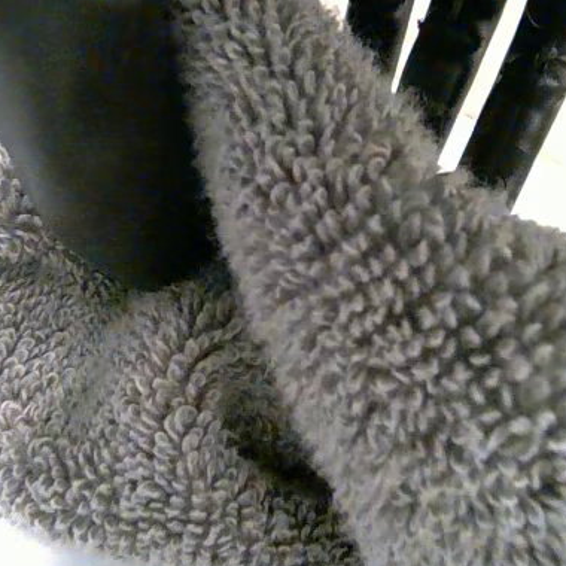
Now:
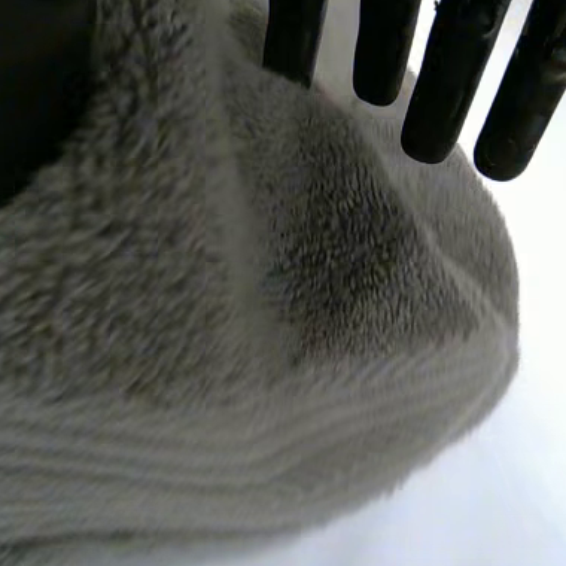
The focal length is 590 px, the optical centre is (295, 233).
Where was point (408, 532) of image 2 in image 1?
out of view
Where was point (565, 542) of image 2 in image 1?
out of view
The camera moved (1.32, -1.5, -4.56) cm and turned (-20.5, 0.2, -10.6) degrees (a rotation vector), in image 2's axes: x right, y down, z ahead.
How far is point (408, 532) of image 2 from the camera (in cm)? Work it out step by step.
Same point in image 1: out of view, so can't triangulate
Depth ≈ 19.0 cm
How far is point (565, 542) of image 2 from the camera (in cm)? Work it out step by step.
Same point in image 1: out of view, so can't triangulate
Depth ≈ 20.7 cm
